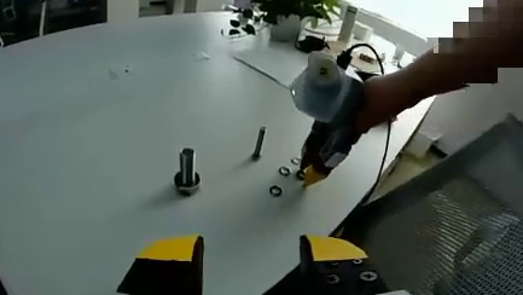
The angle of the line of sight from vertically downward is 51°.
